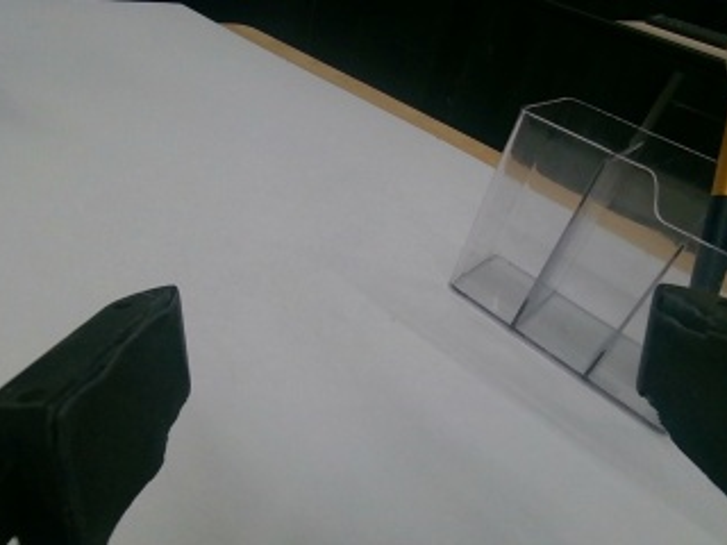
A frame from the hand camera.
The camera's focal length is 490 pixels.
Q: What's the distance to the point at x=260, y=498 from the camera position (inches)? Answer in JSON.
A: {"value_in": 6.2}
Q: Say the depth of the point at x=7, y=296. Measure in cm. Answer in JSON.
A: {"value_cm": 19.6}
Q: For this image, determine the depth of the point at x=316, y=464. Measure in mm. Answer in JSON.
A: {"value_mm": 171}
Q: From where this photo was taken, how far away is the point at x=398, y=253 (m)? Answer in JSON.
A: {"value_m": 0.287}
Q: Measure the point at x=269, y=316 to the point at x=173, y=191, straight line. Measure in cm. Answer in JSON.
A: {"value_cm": 11.1}
